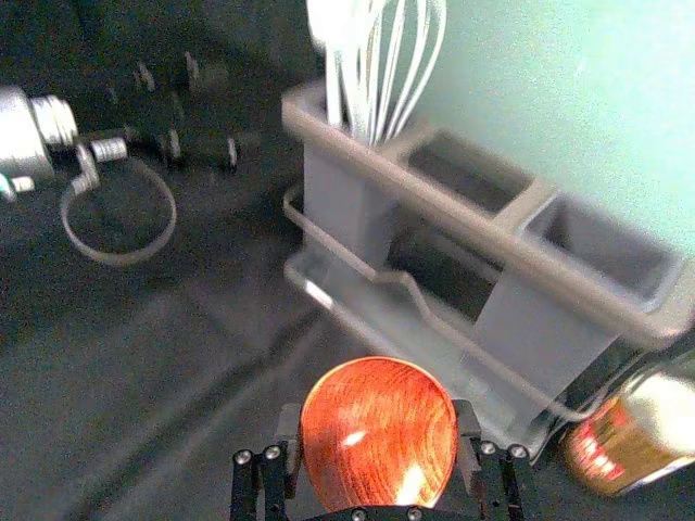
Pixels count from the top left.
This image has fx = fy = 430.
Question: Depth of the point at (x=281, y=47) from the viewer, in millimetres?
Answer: Depth: 817 mm.

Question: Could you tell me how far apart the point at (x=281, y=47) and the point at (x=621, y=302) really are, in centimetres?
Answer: It comes to 80.9 cm.

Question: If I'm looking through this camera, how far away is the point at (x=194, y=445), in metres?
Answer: Roughly 0.278 m from the viewpoint.

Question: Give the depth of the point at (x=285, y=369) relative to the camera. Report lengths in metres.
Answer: I'd say 0.321 m.

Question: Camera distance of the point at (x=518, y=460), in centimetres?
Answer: The depth is 13.3 cm.

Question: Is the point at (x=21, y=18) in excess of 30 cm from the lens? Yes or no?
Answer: yes

